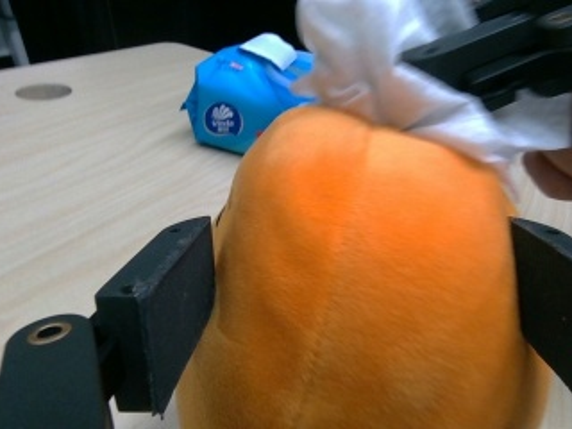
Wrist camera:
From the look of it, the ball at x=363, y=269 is 0.073 m from the camera.
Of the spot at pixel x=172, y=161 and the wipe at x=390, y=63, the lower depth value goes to the wipe at x=390, y=63.
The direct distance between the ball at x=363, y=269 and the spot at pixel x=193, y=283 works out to 0.035 m.
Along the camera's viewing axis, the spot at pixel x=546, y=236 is 0.077 m out.
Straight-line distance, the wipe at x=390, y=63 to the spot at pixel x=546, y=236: 0.054 m.
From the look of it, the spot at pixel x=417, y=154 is 0.096 m from the camera.
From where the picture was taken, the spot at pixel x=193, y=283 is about 0.082 m away.
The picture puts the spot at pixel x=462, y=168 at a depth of 0.098 m.
